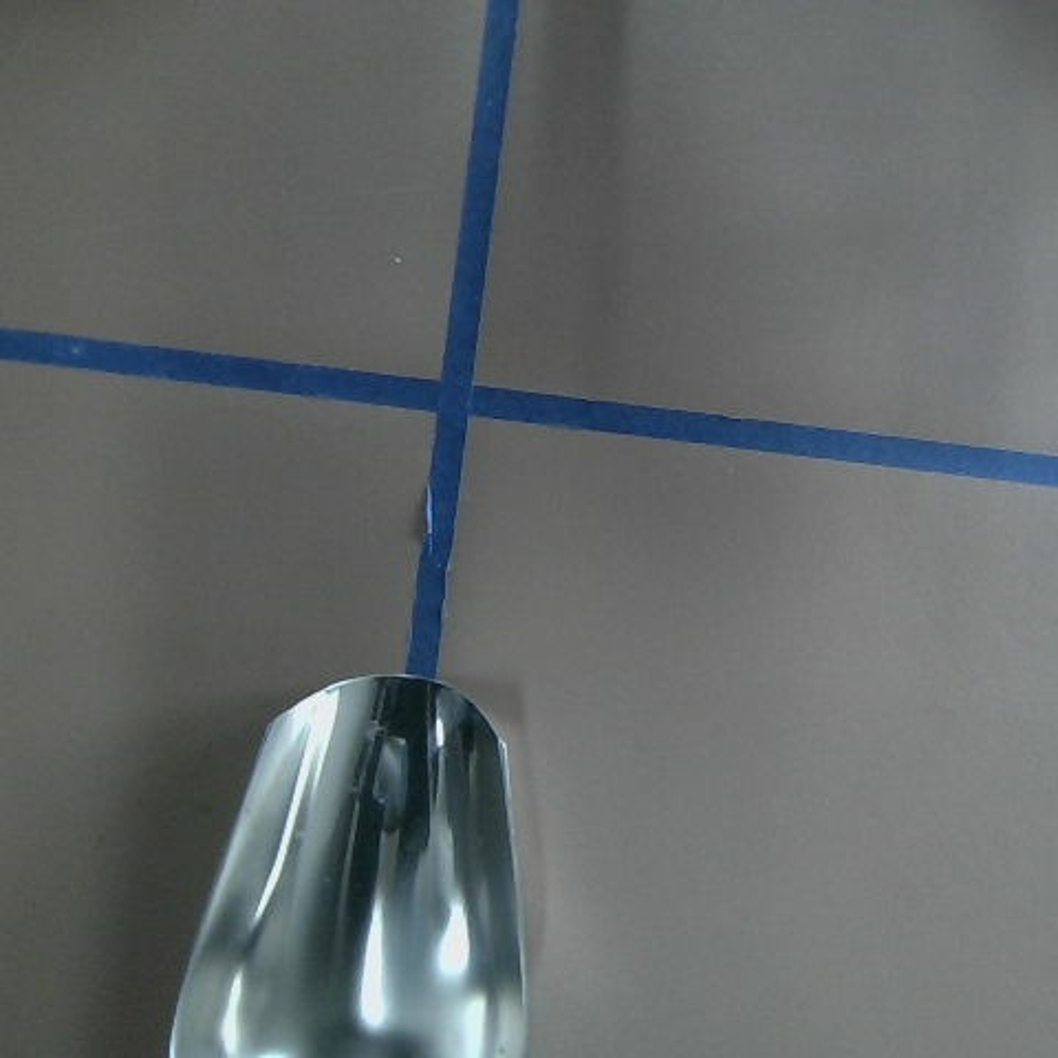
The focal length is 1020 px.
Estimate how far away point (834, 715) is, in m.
0.332
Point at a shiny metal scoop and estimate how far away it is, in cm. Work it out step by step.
Location: (358, 931)
Endpoints: (221, 867), (514, 867)
Span in pixels = 514 - 221 = 293 px
Physical span: about 8.5 cm
Depth = focal length * physical span / span in pixels = 1020 * 8.5 / 293 = 29.6 cm
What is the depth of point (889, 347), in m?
0.333
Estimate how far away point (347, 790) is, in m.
0.306
